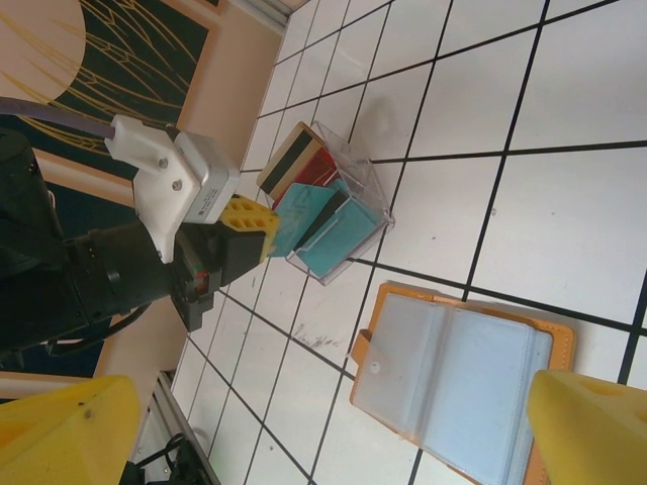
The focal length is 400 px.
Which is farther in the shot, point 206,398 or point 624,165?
point 206,398

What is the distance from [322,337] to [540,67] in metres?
0.288

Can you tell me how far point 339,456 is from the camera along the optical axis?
332mm

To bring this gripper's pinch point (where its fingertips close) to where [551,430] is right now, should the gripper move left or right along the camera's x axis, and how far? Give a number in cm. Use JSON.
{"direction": "right", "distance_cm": 4.6}

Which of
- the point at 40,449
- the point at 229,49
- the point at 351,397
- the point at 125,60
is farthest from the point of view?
the point at 229,49

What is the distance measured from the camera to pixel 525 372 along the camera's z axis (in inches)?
8.76

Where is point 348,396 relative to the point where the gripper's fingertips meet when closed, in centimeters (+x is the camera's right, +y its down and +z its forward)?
(2.0, 9.5, 25.0)

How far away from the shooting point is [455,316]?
0.270m

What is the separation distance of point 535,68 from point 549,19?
3.7cm

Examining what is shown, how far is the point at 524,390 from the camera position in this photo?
22.1cm

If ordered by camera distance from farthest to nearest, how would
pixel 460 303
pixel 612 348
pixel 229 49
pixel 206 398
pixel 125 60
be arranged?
pixel 229 49 → pixel 125 60 → pixel 206 398 → pixel 460 303 → pixel 612 348

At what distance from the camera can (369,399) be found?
0.309 meters

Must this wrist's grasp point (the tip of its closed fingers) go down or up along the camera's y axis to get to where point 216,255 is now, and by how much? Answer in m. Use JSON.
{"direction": "up", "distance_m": 0.028}

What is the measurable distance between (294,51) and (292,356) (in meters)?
0.492

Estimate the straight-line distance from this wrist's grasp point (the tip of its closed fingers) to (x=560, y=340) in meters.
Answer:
0.177

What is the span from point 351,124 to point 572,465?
419 millimetres

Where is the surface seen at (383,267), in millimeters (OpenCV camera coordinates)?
(53, 18, 351)

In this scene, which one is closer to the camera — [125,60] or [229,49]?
[125,60]

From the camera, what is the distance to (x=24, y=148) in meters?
0.198

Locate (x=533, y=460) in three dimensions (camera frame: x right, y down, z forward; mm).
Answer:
(112, 114, 211)

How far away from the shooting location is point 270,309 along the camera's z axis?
48.8cm

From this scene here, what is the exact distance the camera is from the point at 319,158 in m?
0.373

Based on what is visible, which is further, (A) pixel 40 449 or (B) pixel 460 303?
(B) pixel 460 303

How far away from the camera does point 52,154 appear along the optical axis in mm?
617

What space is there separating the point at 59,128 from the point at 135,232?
1.608 ft

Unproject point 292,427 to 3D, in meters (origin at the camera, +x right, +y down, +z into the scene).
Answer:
(-0.030, 0.179, 0.392)

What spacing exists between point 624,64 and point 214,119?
2.112 feet
